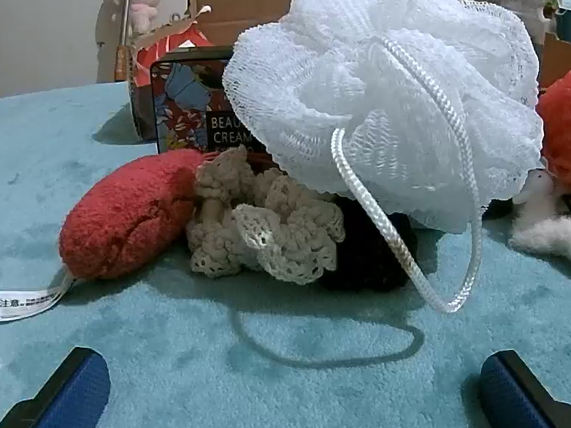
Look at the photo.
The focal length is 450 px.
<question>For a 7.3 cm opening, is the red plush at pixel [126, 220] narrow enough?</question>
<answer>yes</answer>
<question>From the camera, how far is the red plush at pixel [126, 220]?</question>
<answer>about 13.0 cm</answer>
